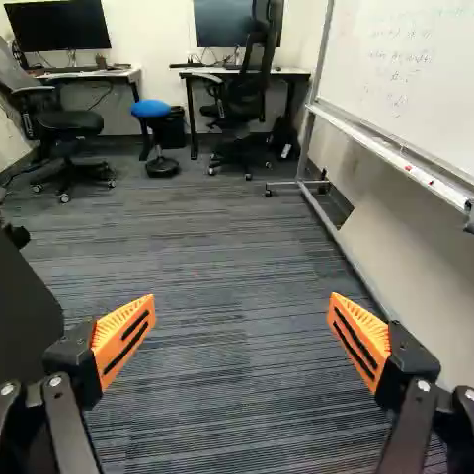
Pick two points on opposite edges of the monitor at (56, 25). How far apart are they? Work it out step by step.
Physical span: about 80.9 cm
Edge pixels: (12, 27), (105, 23)
Span in the image = sqrt((105 - 12)^2 + (27 - 23)^2) = 93 px
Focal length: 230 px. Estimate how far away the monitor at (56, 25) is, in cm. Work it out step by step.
Distance from the camera = focal length * physical span / span in the image = 230 * 80.9 / 93 = 200.1 cm
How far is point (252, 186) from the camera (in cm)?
212.9
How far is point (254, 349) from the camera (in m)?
1.020
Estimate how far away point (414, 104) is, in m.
0.813
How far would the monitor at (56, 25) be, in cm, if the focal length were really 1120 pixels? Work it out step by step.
Distance from the camera = focal length * physical span / span in the image = 1120 * 80.9 / 93 = 974.3 cm
